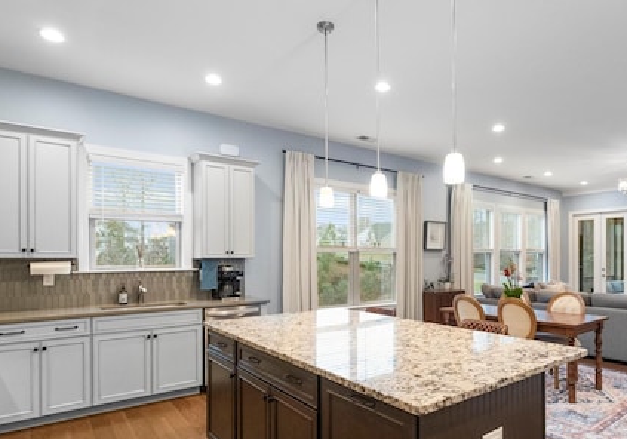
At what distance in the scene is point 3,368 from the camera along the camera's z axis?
11.2ft

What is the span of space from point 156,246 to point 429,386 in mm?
3826

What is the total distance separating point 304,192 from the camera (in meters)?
5.31

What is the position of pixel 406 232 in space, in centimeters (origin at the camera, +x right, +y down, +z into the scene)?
(141, 20, 622)

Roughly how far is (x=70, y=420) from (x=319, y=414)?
291 centimetres

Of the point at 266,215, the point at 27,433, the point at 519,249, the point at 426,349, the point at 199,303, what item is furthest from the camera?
the point at 519,249

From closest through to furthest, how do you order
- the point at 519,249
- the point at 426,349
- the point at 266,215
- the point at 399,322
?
the point at 426,349 < the point at 399,322 < the point at 266,215 < the point at 519,249

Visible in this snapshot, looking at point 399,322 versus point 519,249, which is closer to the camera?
point 399,322

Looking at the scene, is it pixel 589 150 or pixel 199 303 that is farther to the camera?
pixel 589 150

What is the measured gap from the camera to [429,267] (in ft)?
21.6

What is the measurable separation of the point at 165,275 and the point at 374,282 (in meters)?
2.79

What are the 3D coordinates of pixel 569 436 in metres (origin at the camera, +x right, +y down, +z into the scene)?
(1.86, 1.58, 2.72)

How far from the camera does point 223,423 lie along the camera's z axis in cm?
270

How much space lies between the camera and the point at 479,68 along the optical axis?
11.6 ft

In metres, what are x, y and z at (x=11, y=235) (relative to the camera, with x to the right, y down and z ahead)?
(-2.32, 0.15, 3.74)

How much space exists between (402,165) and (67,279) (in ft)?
14.5

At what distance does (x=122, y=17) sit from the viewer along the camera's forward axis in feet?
10.3

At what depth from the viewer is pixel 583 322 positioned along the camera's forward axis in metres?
3.48

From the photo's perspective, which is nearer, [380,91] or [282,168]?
[380,91]

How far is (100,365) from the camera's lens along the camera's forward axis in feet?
12.2

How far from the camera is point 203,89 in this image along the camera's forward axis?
431 cm

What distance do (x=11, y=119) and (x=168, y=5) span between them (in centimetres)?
201

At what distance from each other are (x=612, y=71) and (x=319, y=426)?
3.69m
